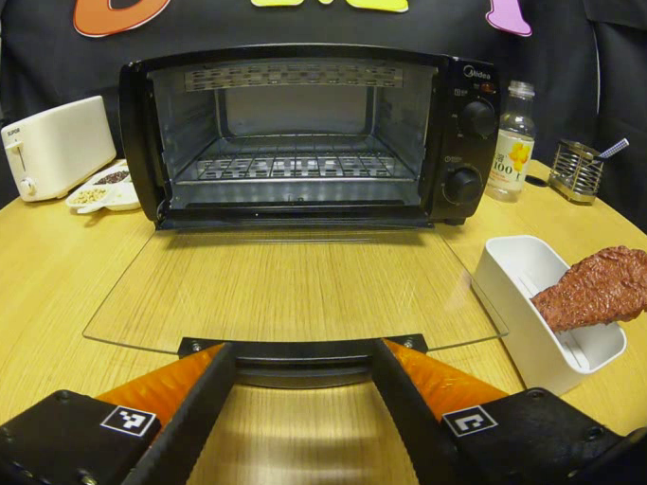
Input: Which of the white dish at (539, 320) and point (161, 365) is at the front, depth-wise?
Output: The white dish at (539, 320).
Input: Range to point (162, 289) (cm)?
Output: 22.4 cm.
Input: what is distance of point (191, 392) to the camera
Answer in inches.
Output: 3.7 in.
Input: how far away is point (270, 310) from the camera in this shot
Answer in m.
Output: 0.213 m.
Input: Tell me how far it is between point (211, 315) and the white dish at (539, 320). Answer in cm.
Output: 21.7 cm.
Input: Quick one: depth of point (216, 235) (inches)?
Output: 11.5 in.
